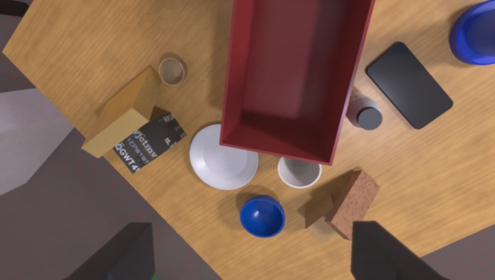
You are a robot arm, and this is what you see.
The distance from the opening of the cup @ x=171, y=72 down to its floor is 3.6 centimeters.
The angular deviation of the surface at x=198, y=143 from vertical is 62 deg.
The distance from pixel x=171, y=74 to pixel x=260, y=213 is 33.1 centimeters.
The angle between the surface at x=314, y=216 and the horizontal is 90 deg.
